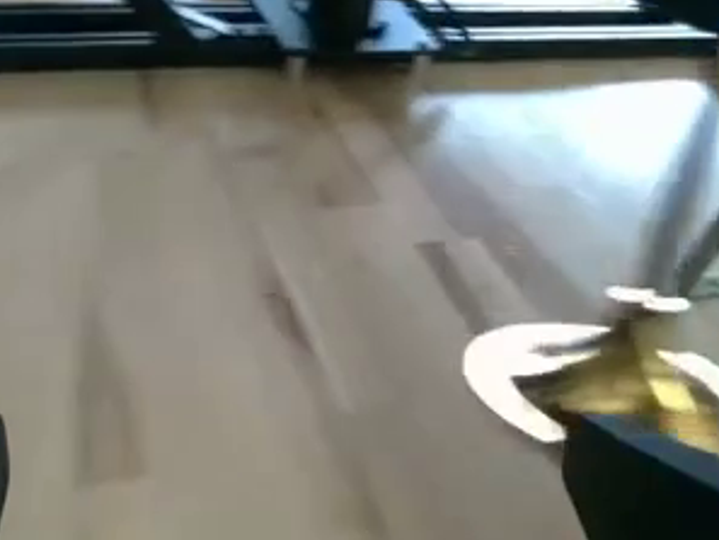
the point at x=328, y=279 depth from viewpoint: 43.8 cm.
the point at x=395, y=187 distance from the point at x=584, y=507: 42.3 cm.
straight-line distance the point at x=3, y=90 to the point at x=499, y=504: 41.6 cm.
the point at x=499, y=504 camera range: 35.0 cm.
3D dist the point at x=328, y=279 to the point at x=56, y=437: 17.6 cm.
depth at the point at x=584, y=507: 10.7 cm.
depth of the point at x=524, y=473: 36.7 cm.
